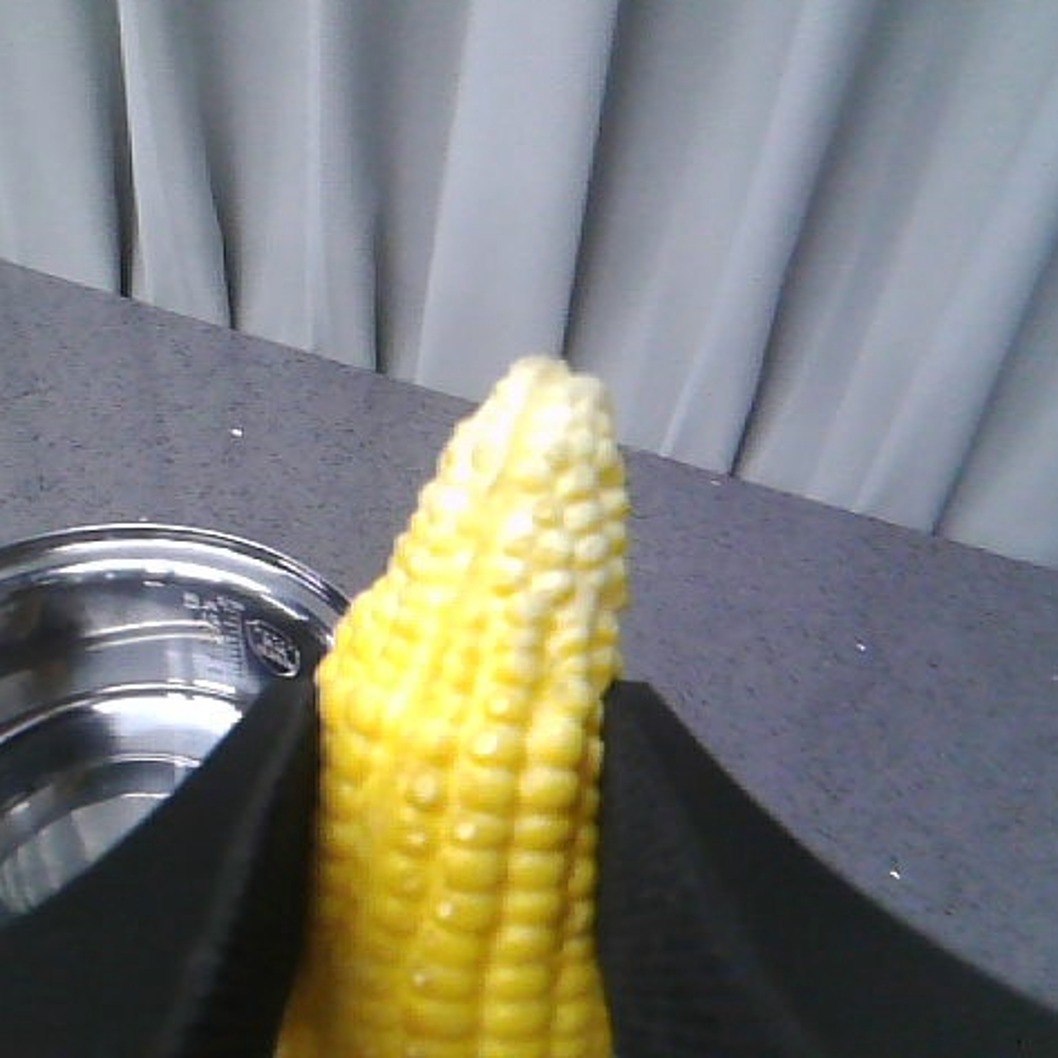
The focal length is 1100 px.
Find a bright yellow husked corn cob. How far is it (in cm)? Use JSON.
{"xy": [464, 678], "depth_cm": 10.1}
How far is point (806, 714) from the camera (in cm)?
56.5
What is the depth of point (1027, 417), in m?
0.625
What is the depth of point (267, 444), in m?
0.705
